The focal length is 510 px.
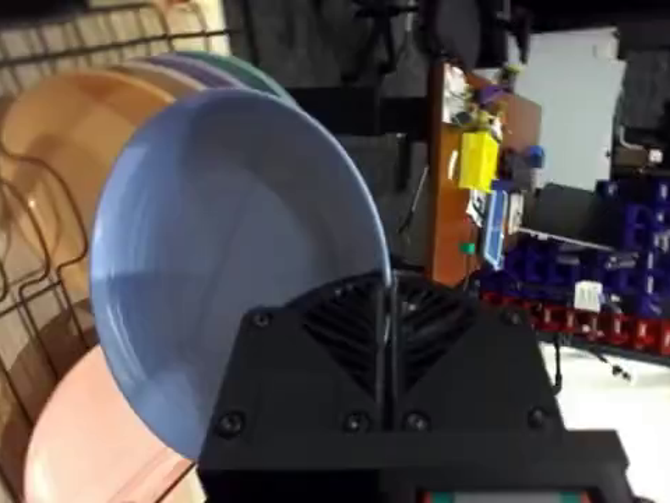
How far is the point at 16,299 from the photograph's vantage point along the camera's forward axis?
1.245 feet

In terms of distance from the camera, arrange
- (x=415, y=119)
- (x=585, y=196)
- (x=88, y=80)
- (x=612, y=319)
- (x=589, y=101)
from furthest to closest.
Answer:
1. (x=612, y=319)
2. (x=589, y=101)
3. (x=585, y=196)
4. (x=415, y=119)
5. (x=88, y=80)

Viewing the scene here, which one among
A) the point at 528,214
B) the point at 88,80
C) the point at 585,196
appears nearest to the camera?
the point at 88,80

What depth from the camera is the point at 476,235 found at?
2.067 meters

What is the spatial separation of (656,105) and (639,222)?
100.5 centimetres

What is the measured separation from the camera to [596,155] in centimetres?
417.8

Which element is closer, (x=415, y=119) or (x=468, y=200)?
(x=415, y=119)

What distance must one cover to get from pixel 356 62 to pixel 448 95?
1777mm

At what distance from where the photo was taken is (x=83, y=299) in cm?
42.1

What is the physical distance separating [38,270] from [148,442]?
184 millimetres

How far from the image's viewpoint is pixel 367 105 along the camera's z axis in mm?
1798

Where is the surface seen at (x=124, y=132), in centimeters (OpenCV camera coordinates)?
(-13.3, -7.6, 33.7)

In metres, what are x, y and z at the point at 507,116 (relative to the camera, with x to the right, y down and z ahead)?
(0.867, -0.679, 2.493)

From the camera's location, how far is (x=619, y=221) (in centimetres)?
333.9

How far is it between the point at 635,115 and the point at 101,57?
4.707 meters

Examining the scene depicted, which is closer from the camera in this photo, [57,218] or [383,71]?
[57,218]

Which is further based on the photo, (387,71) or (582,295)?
(387,71)

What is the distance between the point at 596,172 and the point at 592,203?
3.170 ft

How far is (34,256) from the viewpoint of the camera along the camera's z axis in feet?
1.264

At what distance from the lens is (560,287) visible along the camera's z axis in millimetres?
4737

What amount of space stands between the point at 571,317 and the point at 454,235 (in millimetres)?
3572

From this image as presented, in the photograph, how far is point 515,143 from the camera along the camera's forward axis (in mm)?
2749

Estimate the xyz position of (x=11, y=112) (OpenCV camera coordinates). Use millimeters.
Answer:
(-196, -85, 329)
